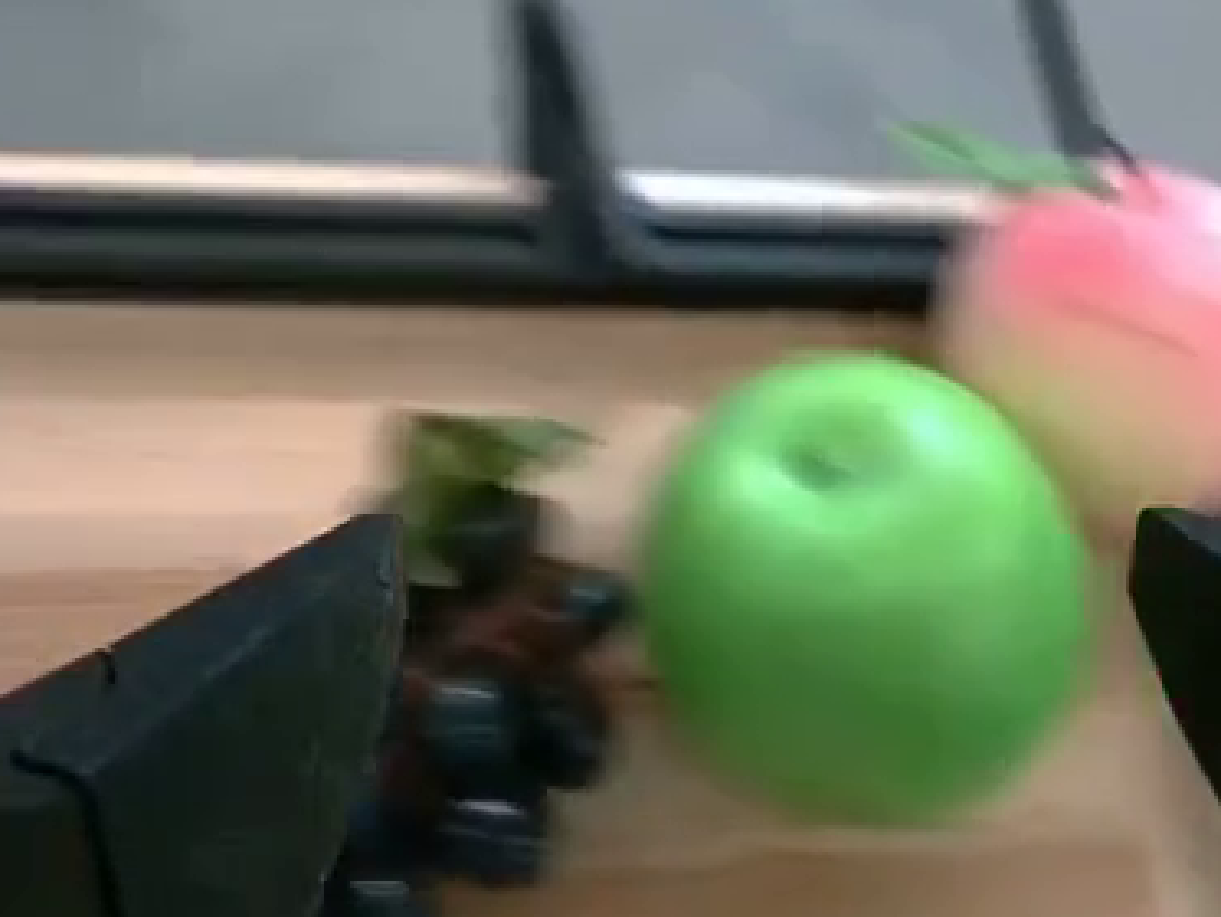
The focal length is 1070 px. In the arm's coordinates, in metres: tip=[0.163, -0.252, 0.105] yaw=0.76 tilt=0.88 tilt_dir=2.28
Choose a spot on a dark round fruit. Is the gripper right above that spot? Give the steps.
Dark round fruit: pixel (567, 728)
Spot straight below the gripper: (719, 708)
Error right in the image ≈ -0.025 m
Error up in the image ≈ -0.001 m
Image right, in the arm's axes = (cos(yaw), sin(yaw)) = (cos(0.76), sin(0.76)) = (0.725, 0.689)
Image up, in the arm's axes = (-sin(yaw), cos(yaw)) = (-0.689, 0.725)
Move = error right × image right + error up × image up = -0.025 × (0.725, 0.689) + (-0.001) × (-0.689, 0.725) = (-0.017, -0.018) m
New position = tip + move = (0.163, -0.252) + (-0.017, -0.018) = (0.146, -0.270) m
Distance to move = √((-0.017)² + (-0.018)²) = 0.025 m
Lined up (within 0.02 m)? 0.025 ≥ 0.02, so no
